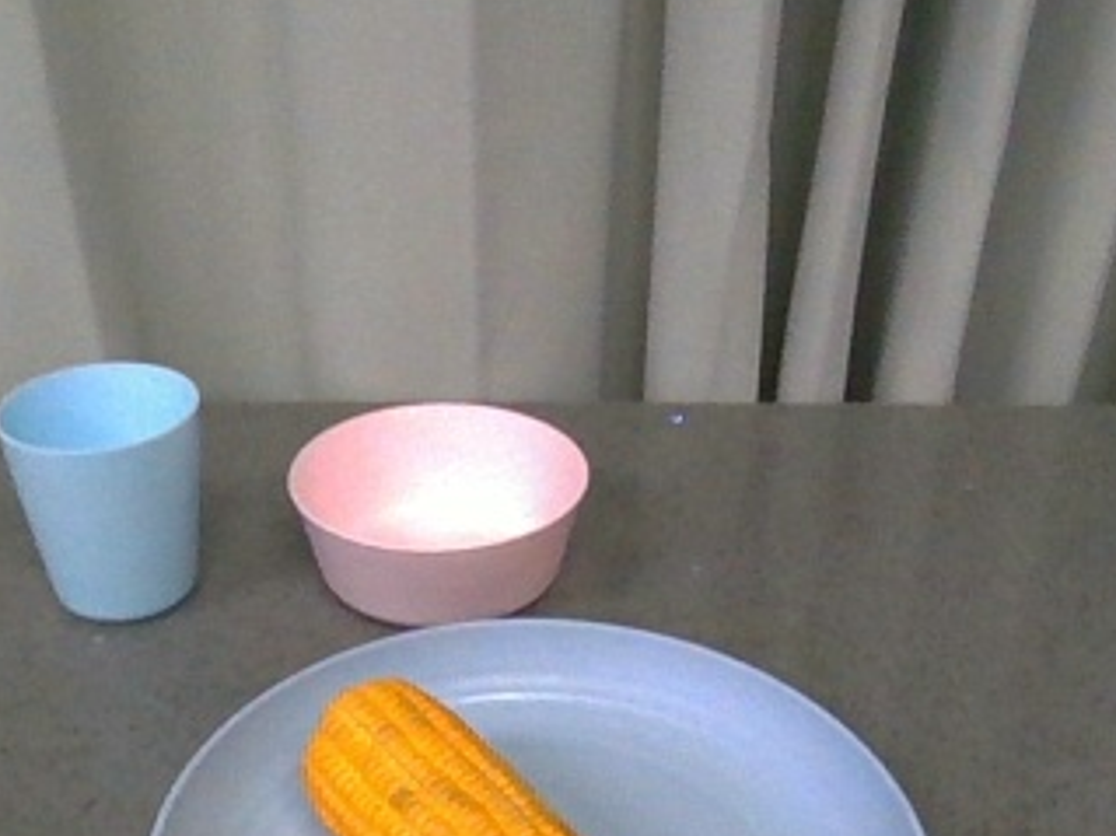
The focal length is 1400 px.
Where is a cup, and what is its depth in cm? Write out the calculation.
Pixel: (134, 515)
Edges: (96, 365), (96, 617)
Size in the image = 617 - 365 = 252 px
Physical size: about 10.1 cm
Distance = focal length * physical size / size in the image = 1400 * 10.1 / 252 = 56.1 cm
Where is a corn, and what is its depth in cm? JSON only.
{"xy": [446, 827], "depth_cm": 38.4}
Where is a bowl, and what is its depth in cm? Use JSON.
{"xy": [439, 505], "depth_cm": 60.1}
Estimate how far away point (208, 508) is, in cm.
62.5
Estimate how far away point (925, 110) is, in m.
0.635
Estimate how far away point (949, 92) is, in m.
0.619
